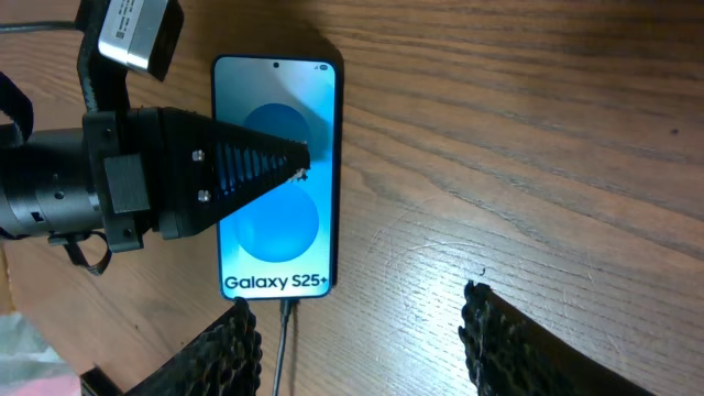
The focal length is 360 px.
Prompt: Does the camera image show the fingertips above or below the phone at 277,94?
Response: below

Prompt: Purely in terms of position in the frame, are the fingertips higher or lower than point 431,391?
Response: higher

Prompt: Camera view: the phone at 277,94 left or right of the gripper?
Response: left

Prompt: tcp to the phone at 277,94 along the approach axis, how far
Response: 14.8 centimeters

